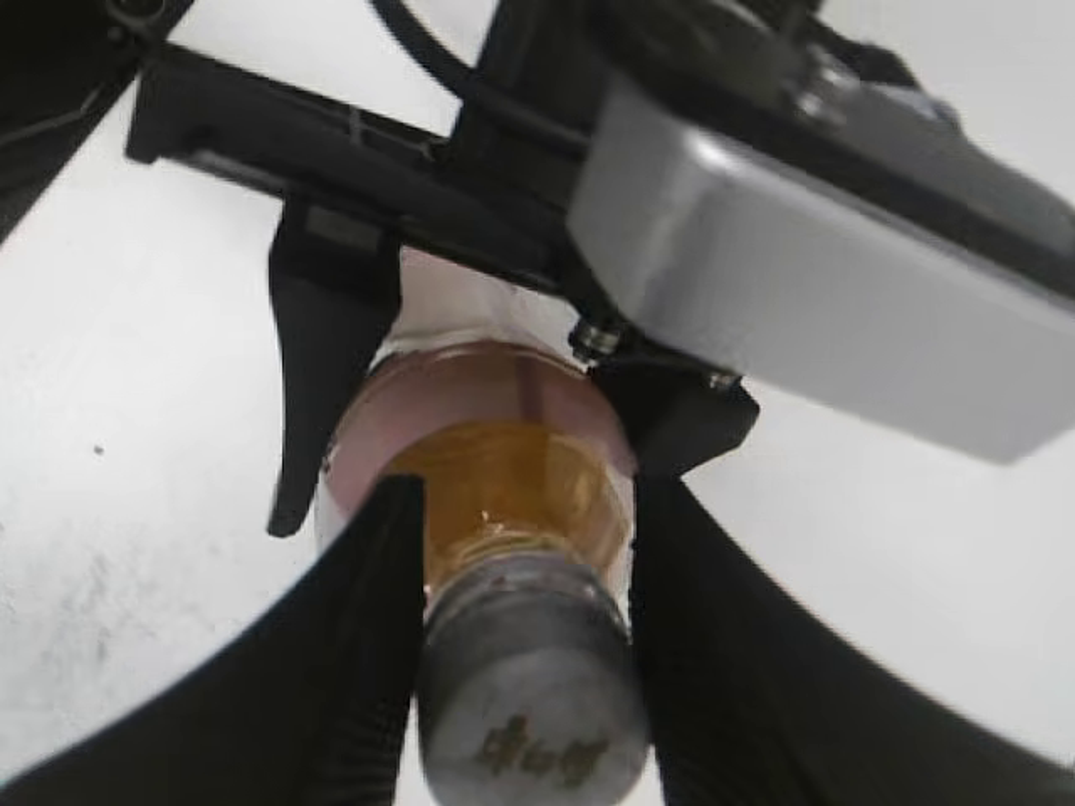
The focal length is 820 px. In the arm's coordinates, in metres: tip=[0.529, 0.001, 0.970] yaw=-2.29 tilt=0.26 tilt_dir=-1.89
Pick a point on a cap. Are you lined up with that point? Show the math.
Cap: pixel (536, 724)
Going straight down, the gripper lands at: (533, 544)
Gap right in the image ≈ -0.008 m
Gap up in the image ≈ -0.007 m
Image right, in the arm's axes = (cos(yaw), sin(yaw)) = (cos(-2.29), sin(-2.29)) = (-0.659, -0.752)
Image up, in the arm's axes = (-sin(yaw), cos(yaw)) = (0.752, -0.659)
Move = gap right × image right + gap up × image up = -0.008 × (-0.659, -0.752) + (-0.007) × (0.752, -0.659) = (0.000, 0.011) m
Goal = tip + move = (0.529, 0.001) + (0.000, 0.011) = (0.529, 0.012) m
Distance to move = √(0.000² + 0.011²) = 0.011 m
Lined up (within 0.02 m)? 0.011 < 0.02, so yes
